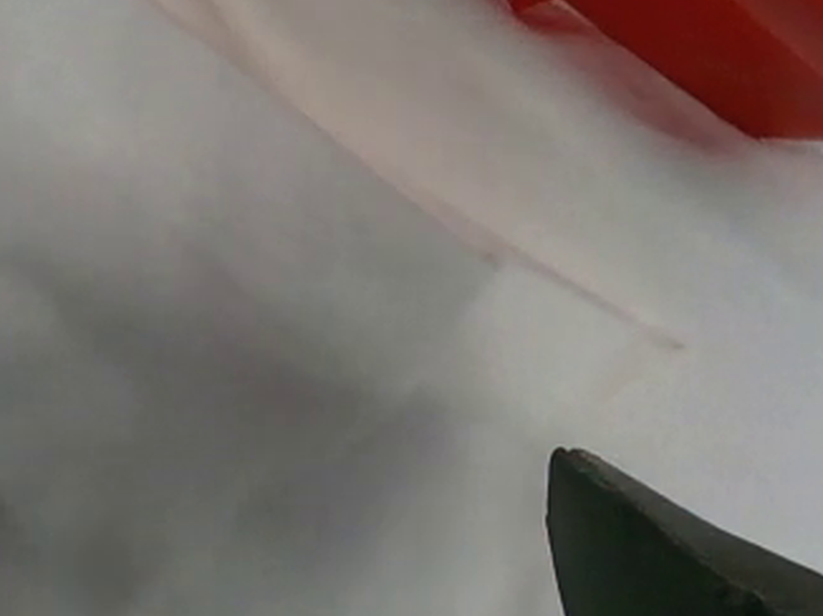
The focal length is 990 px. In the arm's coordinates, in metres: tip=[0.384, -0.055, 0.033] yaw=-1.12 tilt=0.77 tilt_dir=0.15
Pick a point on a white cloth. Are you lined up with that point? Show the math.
White cloth: at (18, 99)
Where the gripper would land, going straight down: (227, 438)
Gap right in the image: about -0.033 m
Gap up in the image: about 0.056 m
Image right, in the arm's axes = (cos(yaw), sin(yaw)) = (cos(-1.12), sin(-1.12)) = (0.436, -0.900)
Image up, in the arm's axes = (-sin(yaw), cos(yaw)) = (0.900, 0.436)
Move = gap right * image right + gap up * image up = -0.033 * (0.436, -0.900) + 0.056 * (0.900, 0.436) = (0.036, 0.054) m
Goal = tip + move = (0.384, -0.055) + (0.036, 0.054) = (0.420, -0.001) m
Distance to move = sqrt(0.036^2 + 0.054^2) = 0.065 m
Lined up (within 0.02 m)? 0.065 >= 0.02, so no
